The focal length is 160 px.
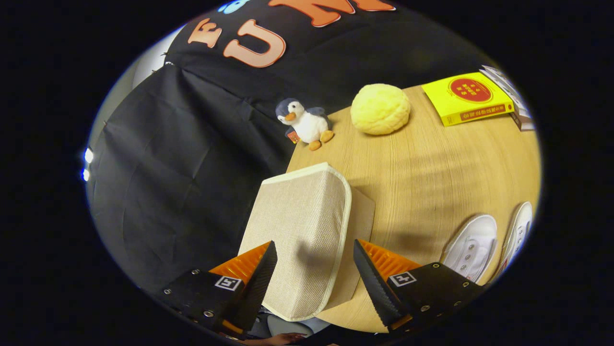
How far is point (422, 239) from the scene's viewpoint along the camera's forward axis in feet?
0.723

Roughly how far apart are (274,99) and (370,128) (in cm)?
63.3

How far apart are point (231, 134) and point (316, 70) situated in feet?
2.011

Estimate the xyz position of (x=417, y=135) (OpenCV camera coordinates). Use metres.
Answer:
(0.257, -0.123, 0.313)

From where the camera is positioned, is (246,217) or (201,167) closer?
(201,167)

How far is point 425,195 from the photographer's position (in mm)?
254

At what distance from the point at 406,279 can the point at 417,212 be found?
0.243m

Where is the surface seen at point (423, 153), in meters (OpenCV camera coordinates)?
(0.249, -0.067, 0.287)

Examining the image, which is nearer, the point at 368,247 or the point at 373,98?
the point at 368,247

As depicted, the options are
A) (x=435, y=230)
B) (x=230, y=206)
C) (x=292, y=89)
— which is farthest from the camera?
(x=230, y=206)

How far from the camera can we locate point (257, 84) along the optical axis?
25.75 inches

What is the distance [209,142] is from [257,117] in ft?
1.071

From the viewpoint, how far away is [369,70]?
1.411ft

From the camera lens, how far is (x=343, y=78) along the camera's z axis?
1.681 feet

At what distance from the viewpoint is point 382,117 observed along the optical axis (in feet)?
1.062

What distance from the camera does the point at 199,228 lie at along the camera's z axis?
2.058 feet

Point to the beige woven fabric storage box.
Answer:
(302, 230)

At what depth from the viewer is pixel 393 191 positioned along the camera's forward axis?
311 mm
